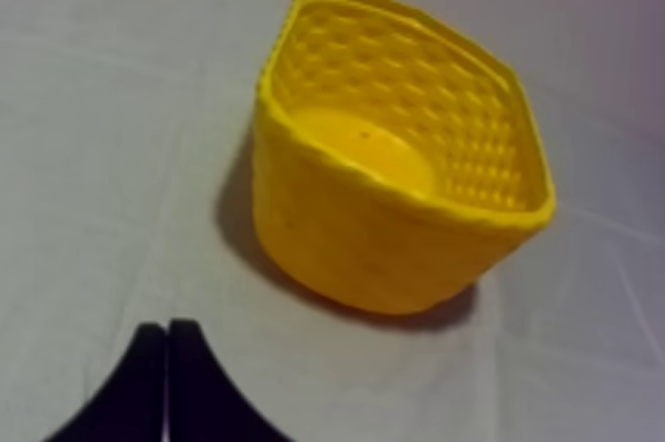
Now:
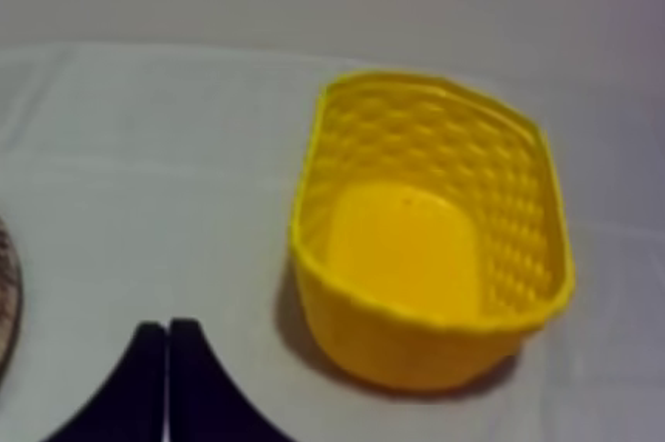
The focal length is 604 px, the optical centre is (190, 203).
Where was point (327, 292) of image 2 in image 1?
[292, 148]
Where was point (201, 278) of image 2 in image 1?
[138, 162]
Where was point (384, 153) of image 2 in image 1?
[347, 81]
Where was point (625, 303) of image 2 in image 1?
[582, 278]
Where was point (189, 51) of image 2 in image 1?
out of view
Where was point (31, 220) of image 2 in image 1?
out of view
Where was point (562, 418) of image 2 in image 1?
[520, 373]
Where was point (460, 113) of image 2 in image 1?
[433, 50]
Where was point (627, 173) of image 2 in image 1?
[583, 168]
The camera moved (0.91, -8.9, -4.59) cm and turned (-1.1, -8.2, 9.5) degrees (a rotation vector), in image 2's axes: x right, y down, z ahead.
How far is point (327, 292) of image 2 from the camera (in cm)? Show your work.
Same point in image 1: (292, 148)
Lens distortion: small
With the camera's turn undone = (292, 148) rotated by (1.1, 8.2, -9.5) degrees = (372, 110)
Disparity in y = 110 - 292 = -182 px
Pixels from centre = 110 - 203 = -93 px
Depth = (focal length * move down - pixels from centre * move ahead) / disparity = (604 * (-8.9) - (-93) * (-4.59)) / (-182) = (-5375.6 - 426.87) / (-182) = -5802.47 / (-182) = 31.9 cm
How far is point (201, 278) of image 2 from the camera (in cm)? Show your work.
Same point in image 1: (138, 162)
Lens distortion: small
With the camera's turn undone = (138, 162) rotated by (1.1, 8.2, -9.5) degrees = (217, 152)
Disparity in y = 152 - 278 = -126 px
Pixels from centre = 152 - 203 = -51 px
Depth = (focal length * move down - pixels from centre * move ahead) / disparity = (604 * (-8.9) - (-51) * (-4.59)) / (-126) = (-5375.6 - 234.09) / (-126) = -5609.69 / (-126) = 44.5 cm
